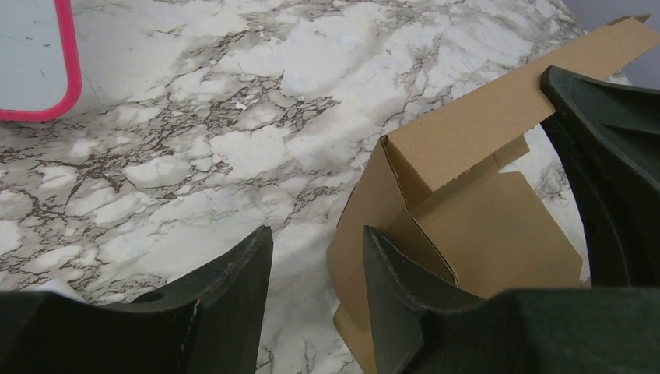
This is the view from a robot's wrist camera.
point [457, 92] or point [380, 142] nearer to camera
point [380, 142]

Estimate how far from the lens point [78, 197] is. Answer in mm.
about 206mm

For the log: distance between point [327, 104] and point [79, 284] in mm?
about 224mm

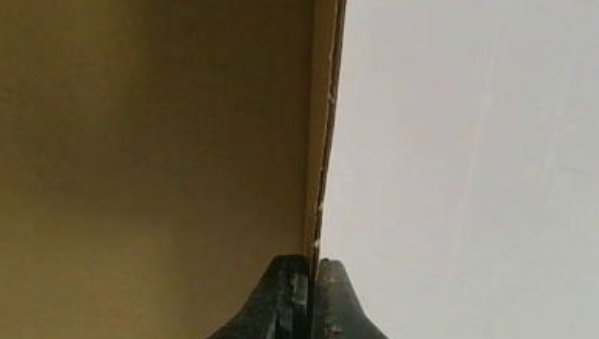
point [461, 190] or point [101, 132] nearer to camera
point [101, 132]

Estimate how far from the lens point [493, 129] is. Answer in mm.
about 590mm

For the log: distance between point [31, 10] and point [430, 39] in mm?
about 473mm

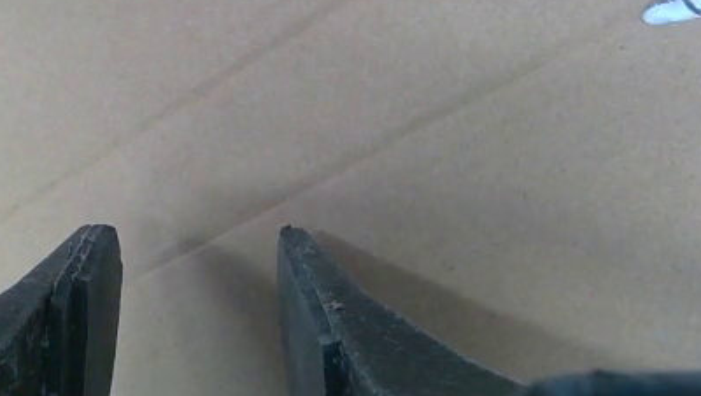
Estimate how far from the lens point [375, 67] is. Answer in mm.
about 149mm

For the log: distance between point [170, 77] and point [321, 186] in mm?
about 43mm

